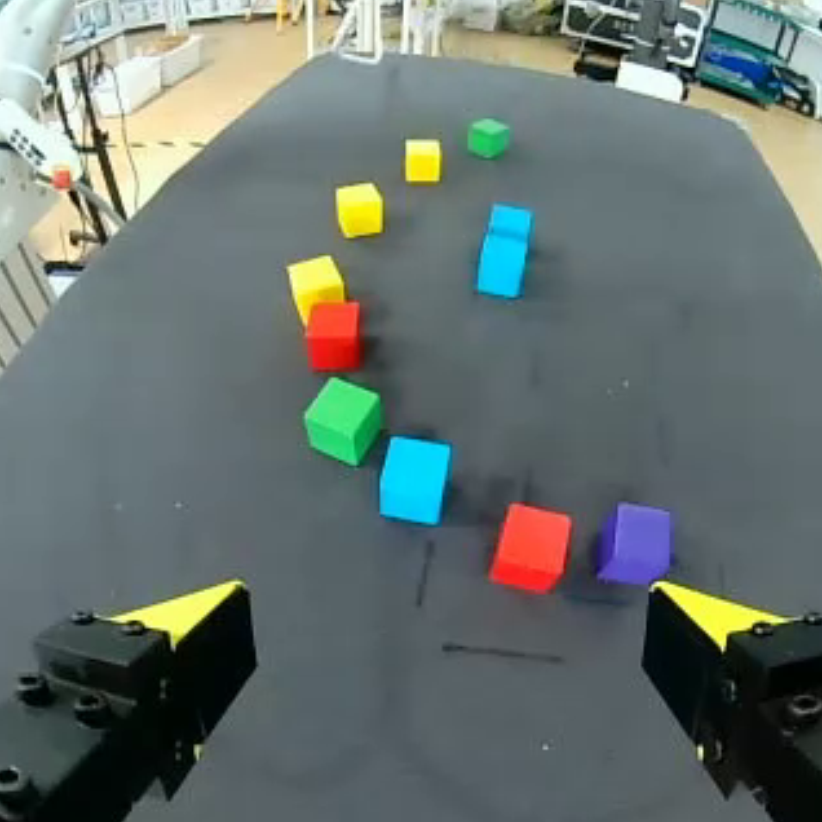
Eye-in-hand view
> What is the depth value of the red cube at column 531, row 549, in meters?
About 0.237 meters.
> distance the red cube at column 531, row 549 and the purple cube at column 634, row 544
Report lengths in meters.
About 0.050 meters.
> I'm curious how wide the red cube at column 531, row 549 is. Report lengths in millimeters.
About 31 millimeters.
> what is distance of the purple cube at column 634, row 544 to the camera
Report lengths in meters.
About 0.243 meters.
